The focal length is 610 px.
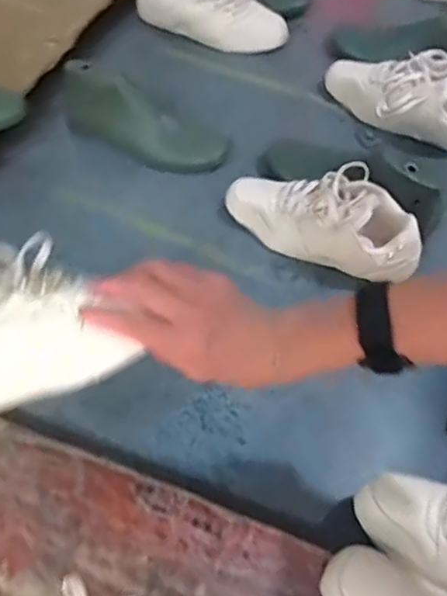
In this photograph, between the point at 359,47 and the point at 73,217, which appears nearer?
the point at 73,217

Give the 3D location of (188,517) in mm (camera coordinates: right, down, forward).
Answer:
(-34, 213, 602)

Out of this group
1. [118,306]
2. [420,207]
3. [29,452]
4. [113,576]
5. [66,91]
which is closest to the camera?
[118,306]

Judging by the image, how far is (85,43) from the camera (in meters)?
1.070

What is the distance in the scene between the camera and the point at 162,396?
0.717m

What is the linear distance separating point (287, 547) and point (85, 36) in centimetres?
89.4

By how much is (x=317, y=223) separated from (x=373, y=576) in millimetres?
402

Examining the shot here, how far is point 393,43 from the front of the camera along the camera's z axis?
3.267 ft

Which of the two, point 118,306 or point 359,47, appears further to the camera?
point 359,47

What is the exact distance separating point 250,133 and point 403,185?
31.8cm

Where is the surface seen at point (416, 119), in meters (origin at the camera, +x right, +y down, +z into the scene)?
(0.287, -0.265, 0.904)

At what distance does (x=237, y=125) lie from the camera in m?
1.024

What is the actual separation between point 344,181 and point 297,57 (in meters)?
0.381

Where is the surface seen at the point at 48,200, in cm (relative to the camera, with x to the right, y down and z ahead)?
(-25.0, -14.0, 88.6)

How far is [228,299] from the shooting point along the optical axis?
1.465 feet

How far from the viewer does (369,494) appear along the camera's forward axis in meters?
0.593

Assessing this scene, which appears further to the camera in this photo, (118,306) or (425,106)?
(425,106)

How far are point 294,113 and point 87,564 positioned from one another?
742 millimetres

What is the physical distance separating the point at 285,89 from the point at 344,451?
0.624 metres

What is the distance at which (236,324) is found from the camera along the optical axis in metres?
0.441

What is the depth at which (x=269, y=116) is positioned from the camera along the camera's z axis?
1019 mm

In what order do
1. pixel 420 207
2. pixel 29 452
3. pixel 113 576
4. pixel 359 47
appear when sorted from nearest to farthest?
pixel 113 576 → pixel 29 452 → pixel 420 207 → pixel 359 47

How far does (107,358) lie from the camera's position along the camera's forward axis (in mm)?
466
